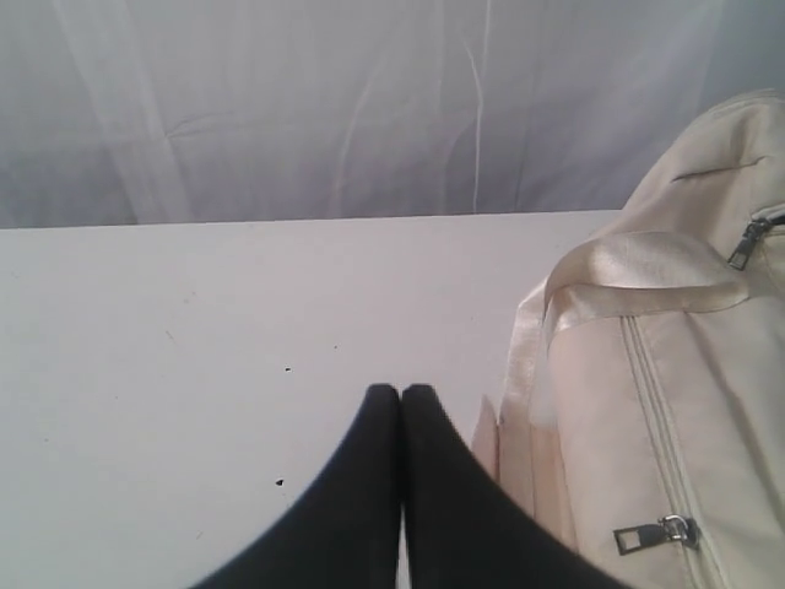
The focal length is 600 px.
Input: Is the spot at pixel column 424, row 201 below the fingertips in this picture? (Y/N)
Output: N
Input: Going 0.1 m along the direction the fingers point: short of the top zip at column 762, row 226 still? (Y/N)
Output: Y
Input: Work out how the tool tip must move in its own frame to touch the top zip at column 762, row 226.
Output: Right 0.235 m; down 0.040 m; forward 0.271 m
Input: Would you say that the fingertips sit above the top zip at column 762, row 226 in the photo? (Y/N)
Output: N
